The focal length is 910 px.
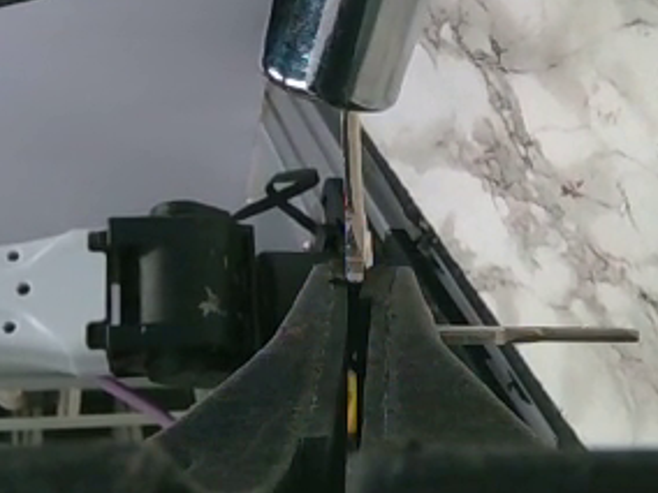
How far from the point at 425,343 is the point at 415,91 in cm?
38.4

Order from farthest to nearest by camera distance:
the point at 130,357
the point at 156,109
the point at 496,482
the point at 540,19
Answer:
the point at 156,109, the point at 130,357, the point at 540,19, the point at 496,482

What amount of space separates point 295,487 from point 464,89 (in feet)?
1.309

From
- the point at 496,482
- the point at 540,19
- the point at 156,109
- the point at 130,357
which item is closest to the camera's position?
the point at 496,482

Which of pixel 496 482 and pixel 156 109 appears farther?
pixel 156 109

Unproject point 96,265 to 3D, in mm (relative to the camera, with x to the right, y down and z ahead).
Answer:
(-109, 8, 444)

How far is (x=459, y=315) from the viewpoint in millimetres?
427

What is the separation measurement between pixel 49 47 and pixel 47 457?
27.58 inches

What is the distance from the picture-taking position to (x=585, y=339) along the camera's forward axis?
12.81 inches

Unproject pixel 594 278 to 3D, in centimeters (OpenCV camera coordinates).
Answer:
(9.7, 1.2, 32.6)

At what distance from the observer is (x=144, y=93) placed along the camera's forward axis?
0.729m

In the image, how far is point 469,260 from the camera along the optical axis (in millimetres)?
418

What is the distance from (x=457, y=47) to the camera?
1.413 ft

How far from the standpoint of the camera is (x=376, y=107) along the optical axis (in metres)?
0.123

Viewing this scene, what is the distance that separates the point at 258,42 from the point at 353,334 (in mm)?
644

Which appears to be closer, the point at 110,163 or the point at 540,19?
the point at 540,19

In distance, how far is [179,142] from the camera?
0.760m

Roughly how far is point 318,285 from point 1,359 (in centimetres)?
33.9

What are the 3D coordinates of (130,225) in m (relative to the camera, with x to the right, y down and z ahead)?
(-0.095, -0.011, 0.452)

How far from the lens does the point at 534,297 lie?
365 mm

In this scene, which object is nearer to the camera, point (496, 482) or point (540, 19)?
point (496, 482)

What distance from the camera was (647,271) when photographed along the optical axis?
11.68 inches

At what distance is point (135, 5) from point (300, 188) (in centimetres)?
23.5
